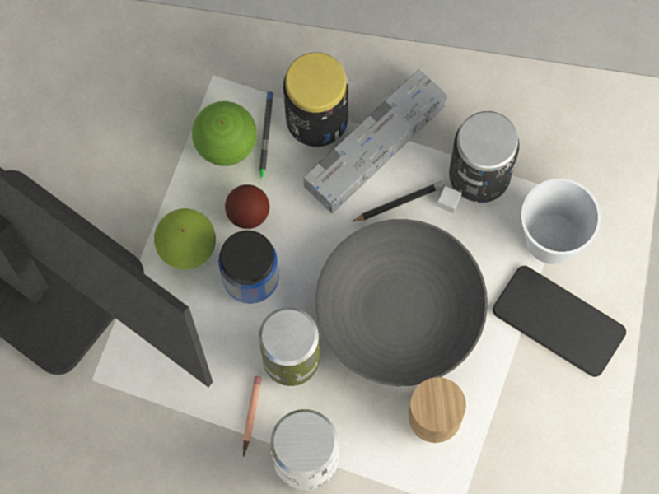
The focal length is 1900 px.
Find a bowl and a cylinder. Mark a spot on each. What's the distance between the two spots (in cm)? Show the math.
Bowl: at (401, 302), depth ~ 222.1 cm
Cylinder: at (436, 410), depth ~ 211.7 cm
Gap across the image ~ 12.2 cm
Depth gap = 222.1 - 211.7 = 10.4 cm
Distance = sqrt(gap across the image**2 + depth gap**2) = sqrt(12.2**2 + 10.4**2) = 16.0 cm
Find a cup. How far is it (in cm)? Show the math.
Pixel: (559, 220)
Edge pixels: (553, 179), (569, 258)
Size in the image = sqrt((569 - 553)**2 + (258 - 179)**2) = 81 px
Physical size ~ 9.5 cm
Depth = focal length * physical size / size in the image = 1900 * 9.5 / 81 = 222.8 cm
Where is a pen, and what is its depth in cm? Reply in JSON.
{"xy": [251, 412], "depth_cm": 218.2}
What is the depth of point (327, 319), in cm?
219.2
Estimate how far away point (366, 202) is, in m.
2.259
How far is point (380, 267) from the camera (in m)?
2.231
